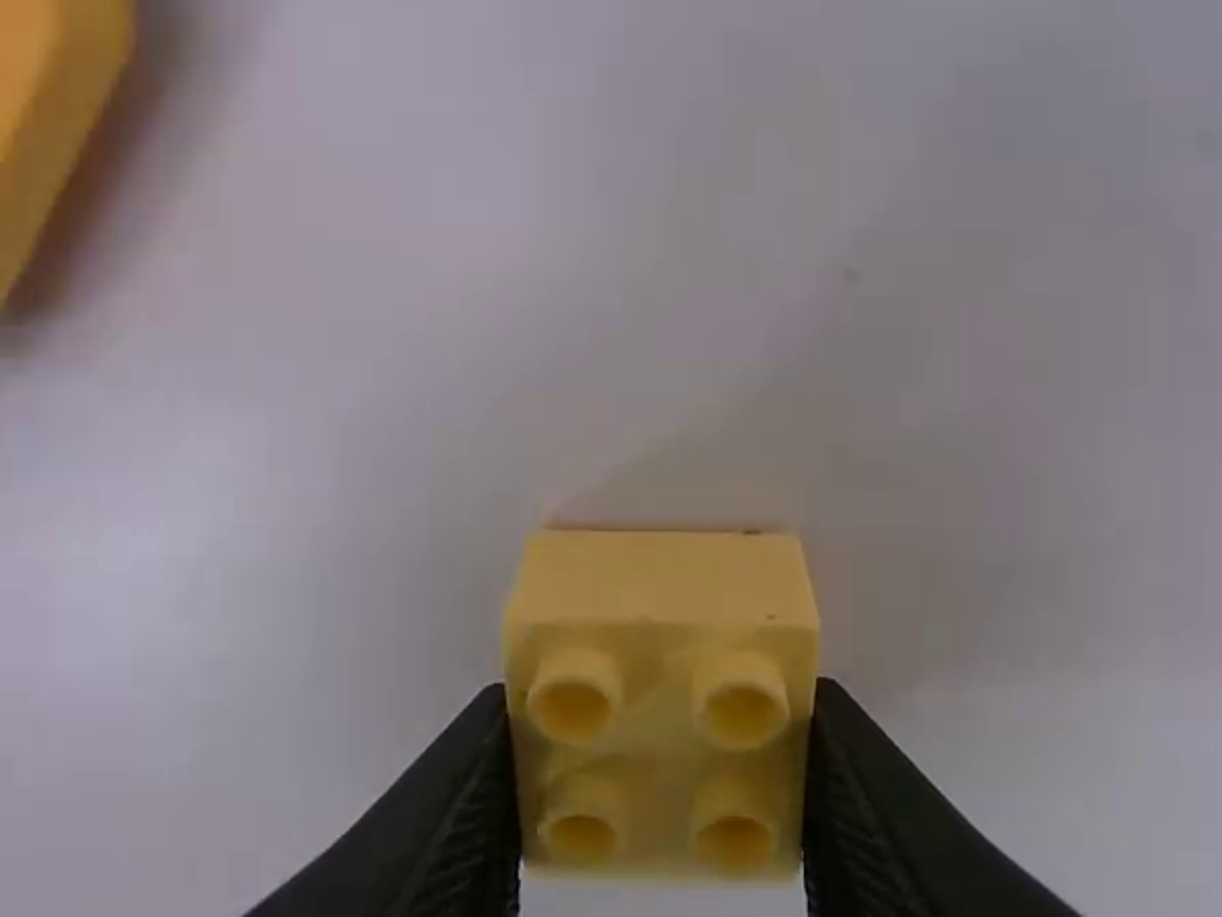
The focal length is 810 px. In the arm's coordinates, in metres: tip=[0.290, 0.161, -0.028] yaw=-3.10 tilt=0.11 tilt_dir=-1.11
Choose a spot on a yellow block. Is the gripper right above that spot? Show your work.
Yellow block: at (661, 721)
Spot straight below the gripper: (664, 728)
Gap right in the image ~ 0.000 m
Gap up in the image ~ 0.011 m
Image right, in the arm's axes = (cos(yaw), sin(yaw)) = (cos(-3.10), sin(-3.10)) = (-0.999, -0.042)
Image up, in the arm's axes = (-sin(yaw), cos(yaw)) = (0.042, -0.999)
Move = gap right * image right + gap up * image up = 0.000 * (-0.999, -0.042) + 0.011 * (0.042, -0.999) = (0.000, -0.011) m
Goal = tip + move = (0.290, 0.161) + (0.000, -0.011) = (0.290, 0.150) m
Length of the move = sqrt(0.000**2 + (-0.011)**2) = 0.011 m
Lined up (within 0.02 m)? 0.011 < 0.02, so yes
